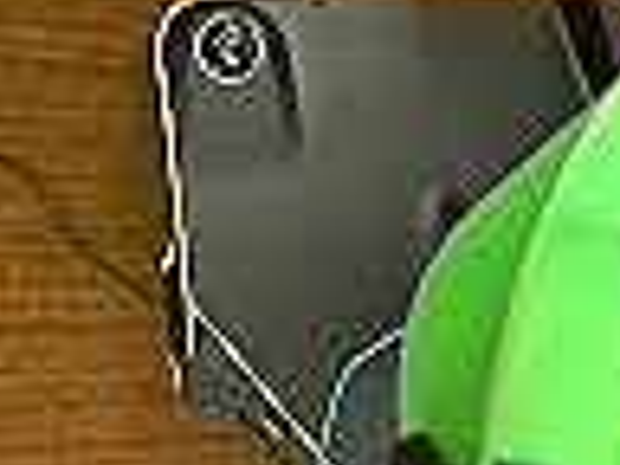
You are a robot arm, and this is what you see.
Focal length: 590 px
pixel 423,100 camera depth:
50.0 centimetres
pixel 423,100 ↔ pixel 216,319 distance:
25.2 centimetres
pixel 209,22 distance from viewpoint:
46.2 centimetres
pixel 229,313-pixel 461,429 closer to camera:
pixel 461,429
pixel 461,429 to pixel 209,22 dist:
40.4 centimetres
